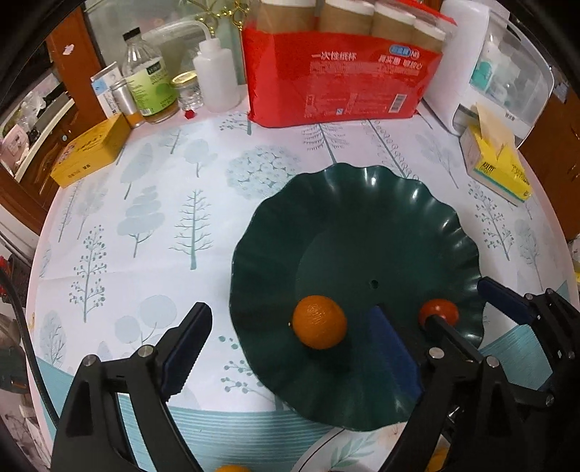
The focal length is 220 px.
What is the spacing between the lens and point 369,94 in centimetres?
24.0

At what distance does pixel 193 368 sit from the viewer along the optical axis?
15.9cm

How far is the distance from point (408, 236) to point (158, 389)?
226 mm

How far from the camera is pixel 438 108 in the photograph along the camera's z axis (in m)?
0.28

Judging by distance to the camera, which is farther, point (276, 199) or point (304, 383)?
point (276, 199)

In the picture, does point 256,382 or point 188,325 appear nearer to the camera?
point 188,325

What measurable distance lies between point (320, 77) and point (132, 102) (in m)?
0.33

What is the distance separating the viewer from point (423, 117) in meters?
0.31

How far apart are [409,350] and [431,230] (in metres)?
0.17

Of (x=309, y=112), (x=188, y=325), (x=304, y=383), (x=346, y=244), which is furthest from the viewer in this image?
(x=309, y=112)

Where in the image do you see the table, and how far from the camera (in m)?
(152, 225), 0.219 m

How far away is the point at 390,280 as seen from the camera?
18.3cm

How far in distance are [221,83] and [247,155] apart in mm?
148

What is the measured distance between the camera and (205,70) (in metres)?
0.24

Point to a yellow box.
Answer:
[91, 151]

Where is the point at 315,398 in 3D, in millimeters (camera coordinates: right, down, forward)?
(19, 111, 134)

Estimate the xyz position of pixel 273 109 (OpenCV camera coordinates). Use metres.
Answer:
(-0.020, -0.174, 0.247)

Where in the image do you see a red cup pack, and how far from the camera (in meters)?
(337, 91), 0.228 meters

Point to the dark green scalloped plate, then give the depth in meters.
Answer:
[363,203], 0.212 meters

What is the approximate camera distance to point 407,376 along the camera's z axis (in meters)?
0.07

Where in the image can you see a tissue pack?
(497, 171)

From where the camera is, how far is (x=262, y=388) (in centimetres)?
15.4
